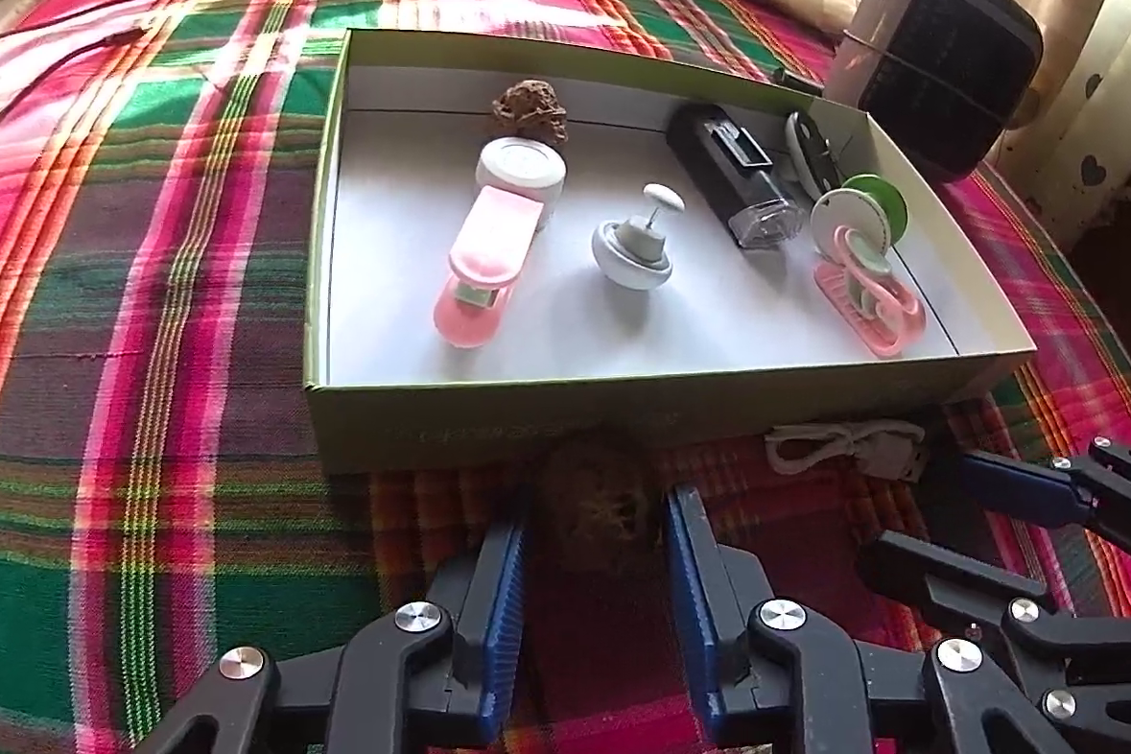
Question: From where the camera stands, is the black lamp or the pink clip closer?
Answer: the pink clip

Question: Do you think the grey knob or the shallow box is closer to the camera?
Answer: the shallow box

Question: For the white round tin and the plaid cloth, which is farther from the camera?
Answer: the white round tin

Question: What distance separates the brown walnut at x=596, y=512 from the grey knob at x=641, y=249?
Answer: 0.08 metres

